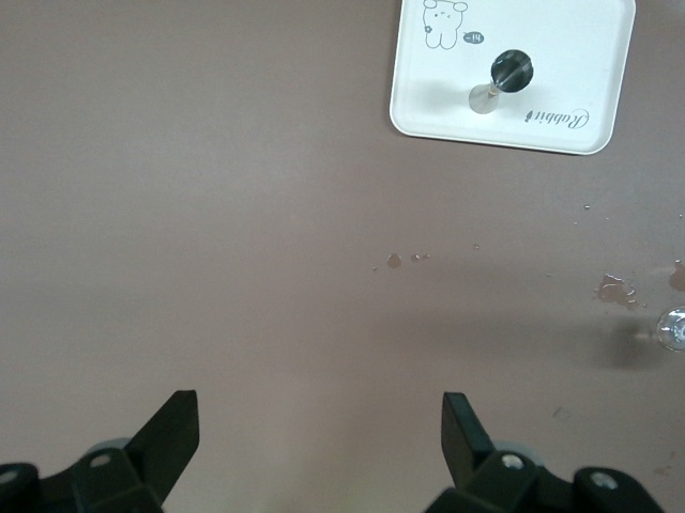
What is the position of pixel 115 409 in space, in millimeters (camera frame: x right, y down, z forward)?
(-365, 236, 651)

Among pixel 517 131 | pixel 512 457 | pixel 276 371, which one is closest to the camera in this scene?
pixel 512 457

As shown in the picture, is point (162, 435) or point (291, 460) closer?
point (162, 435)

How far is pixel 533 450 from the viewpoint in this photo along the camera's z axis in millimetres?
640

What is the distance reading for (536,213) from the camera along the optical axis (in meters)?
0.592

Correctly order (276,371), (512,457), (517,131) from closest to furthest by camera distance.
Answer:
(512,457)
(517,131)
(276,371)

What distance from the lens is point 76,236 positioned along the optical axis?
615 millimetres

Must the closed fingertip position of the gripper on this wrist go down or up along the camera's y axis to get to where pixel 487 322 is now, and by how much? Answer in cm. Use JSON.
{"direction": "down", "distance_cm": 2.9}

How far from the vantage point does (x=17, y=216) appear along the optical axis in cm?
61.3

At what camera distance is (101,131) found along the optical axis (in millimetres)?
594

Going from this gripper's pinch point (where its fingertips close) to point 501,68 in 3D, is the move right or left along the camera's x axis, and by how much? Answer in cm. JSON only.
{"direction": "right", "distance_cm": 18.2}

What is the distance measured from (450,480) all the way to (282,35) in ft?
2.330

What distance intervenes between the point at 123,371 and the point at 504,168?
0.649 metres

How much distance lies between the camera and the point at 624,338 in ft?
2.010

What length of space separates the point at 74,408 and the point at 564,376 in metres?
0.765

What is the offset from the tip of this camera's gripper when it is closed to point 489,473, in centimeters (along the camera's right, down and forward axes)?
(4.6, -1.0, -6.3)

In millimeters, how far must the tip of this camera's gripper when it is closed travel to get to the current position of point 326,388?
491

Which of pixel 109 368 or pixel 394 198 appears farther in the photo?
pixel 109 368

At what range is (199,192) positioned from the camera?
0.601 m

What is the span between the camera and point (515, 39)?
56.1 centimetres

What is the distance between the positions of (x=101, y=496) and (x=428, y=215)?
1.802ft

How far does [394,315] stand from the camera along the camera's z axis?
0.618 meters

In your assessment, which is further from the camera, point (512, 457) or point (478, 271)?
point (478, 271)

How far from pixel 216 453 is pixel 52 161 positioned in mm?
507

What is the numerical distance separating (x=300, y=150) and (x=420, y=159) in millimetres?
171

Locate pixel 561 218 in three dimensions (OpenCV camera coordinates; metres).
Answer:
(0.309, -0.061, 0.592)

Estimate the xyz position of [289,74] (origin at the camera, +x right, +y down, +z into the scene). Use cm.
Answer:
(-7.9, -26.1, 57.6)
